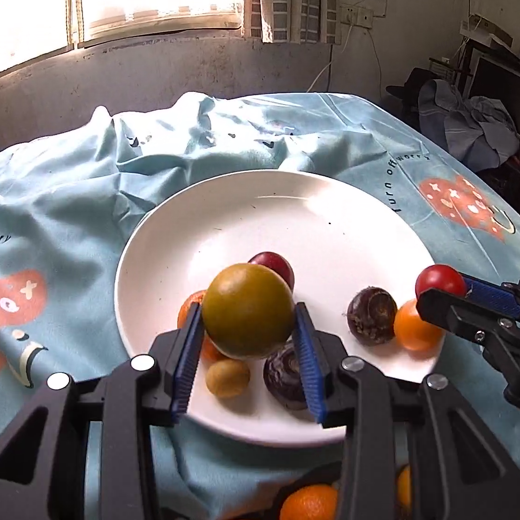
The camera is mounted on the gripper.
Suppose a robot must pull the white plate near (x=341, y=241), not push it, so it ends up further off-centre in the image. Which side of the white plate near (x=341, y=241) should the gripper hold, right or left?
right
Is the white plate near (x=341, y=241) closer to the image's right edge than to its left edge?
yes
